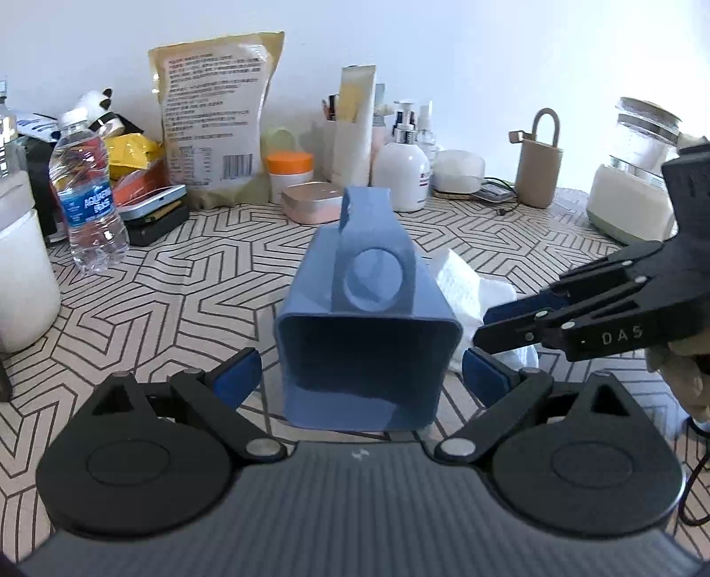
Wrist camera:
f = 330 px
Measured from the camera, the white appliance at (629, 195) is 14 inches away.
The tall food pouch at (213, 116) and the white appliance at (629, 195) are 23 inches apart.
Of the white paper towel at (461, 284) and the orange-lidded jar at (289, 171), the more distant from the viewpoint is the orange-lidded jar.
Depth comparison of the beige flask at (538, 173) and the tall food pouch at (213, 116): the farther is the beige flask.
The depth of the white pump bottle at (401, 173) is 15 inches.
From where the picture was taken, point (405, 255) is about 4 inches away.
